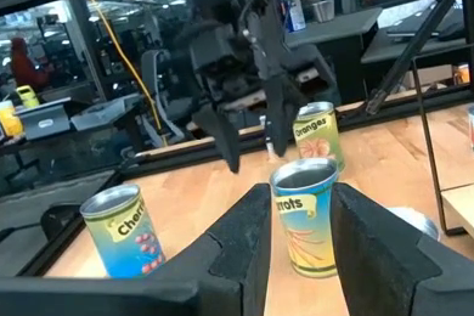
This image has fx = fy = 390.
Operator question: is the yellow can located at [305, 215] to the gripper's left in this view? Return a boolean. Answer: False
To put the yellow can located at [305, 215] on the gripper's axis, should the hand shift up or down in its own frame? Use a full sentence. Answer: To aim directly at the yellow can located at [305, 215], the end effector must shift, in its own frame, down.
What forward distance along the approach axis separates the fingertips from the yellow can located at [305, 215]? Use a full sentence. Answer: Along the gripper's pointing direction, the yellow can located at [305, 215] lies ahead of the fingertips by 20 centimetres.
